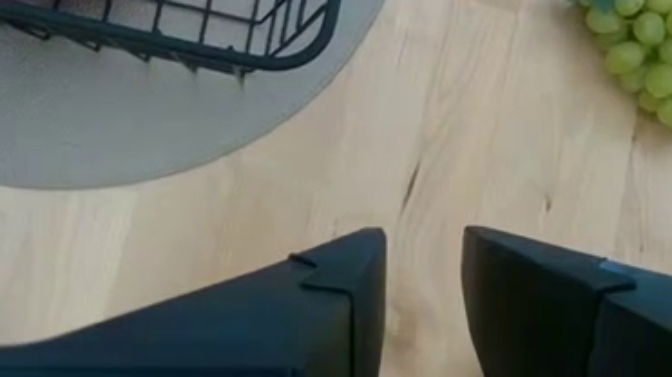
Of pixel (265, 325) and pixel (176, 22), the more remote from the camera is pixel (176, 22).
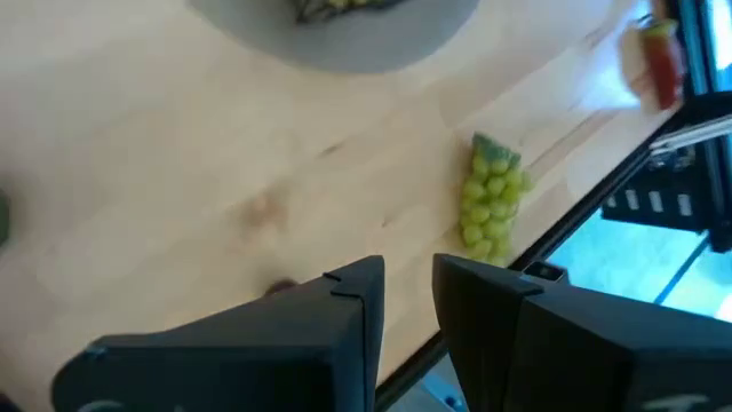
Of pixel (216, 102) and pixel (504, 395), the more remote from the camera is pixel (216, 102).
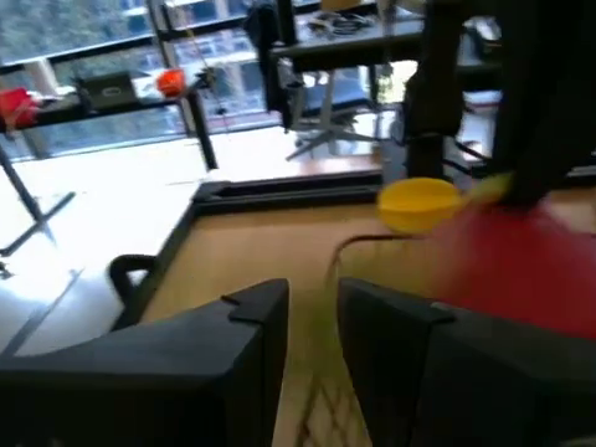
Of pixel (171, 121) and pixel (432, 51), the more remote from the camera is pixel (171, 121).
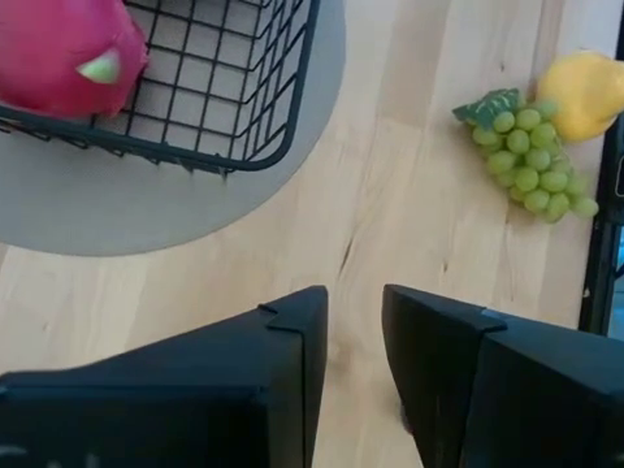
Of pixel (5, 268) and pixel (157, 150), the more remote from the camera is pixel (5, 268).
